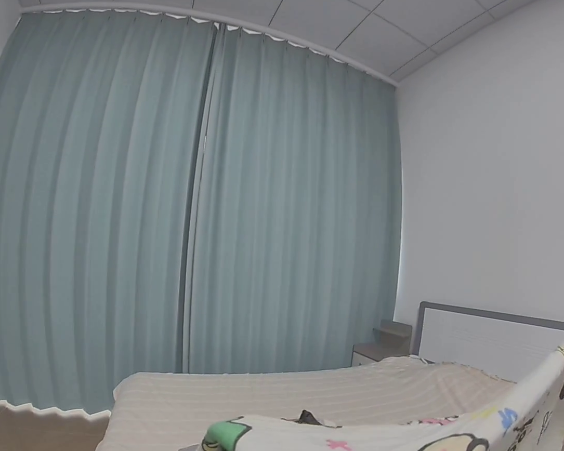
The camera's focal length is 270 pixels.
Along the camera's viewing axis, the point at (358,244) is 2097 mm out.
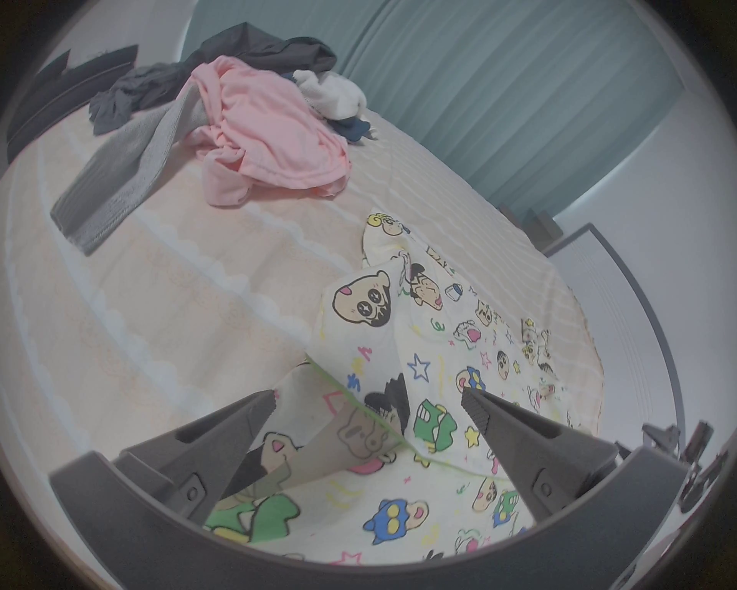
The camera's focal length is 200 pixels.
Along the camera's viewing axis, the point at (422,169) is 555 mm out.
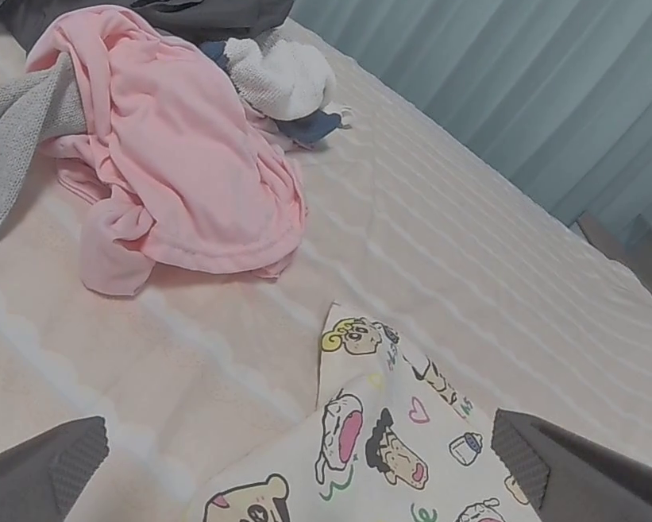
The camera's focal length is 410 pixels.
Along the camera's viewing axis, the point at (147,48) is 251 mm out.
